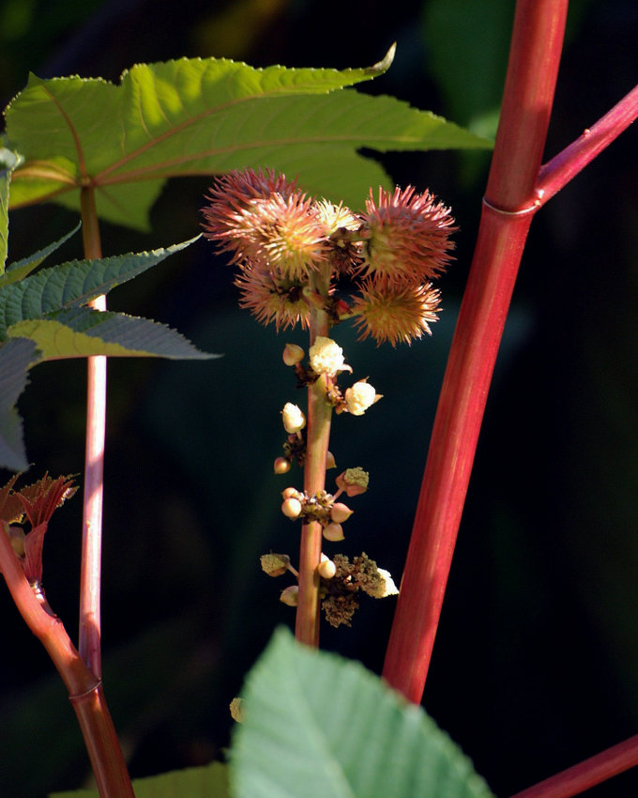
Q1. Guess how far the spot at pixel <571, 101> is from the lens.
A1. Maybe 479 mm.

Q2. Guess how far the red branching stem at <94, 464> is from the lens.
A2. Maybe 362 mm.

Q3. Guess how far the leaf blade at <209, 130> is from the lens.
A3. Maybe 386 mm.

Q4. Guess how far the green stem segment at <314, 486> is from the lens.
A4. Maybe 317 mm.

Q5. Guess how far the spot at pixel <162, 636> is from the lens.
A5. Maybe 503 mm.

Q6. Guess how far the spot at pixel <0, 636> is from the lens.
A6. Maybe 506 mm.

